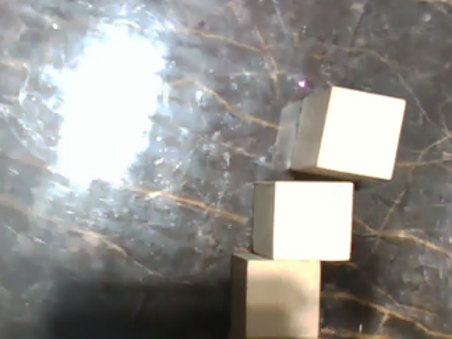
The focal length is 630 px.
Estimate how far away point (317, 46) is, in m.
0.262
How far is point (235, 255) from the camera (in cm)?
26.0
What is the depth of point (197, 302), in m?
0.265
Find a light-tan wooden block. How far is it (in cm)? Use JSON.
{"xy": [352, 119], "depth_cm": 23.5}
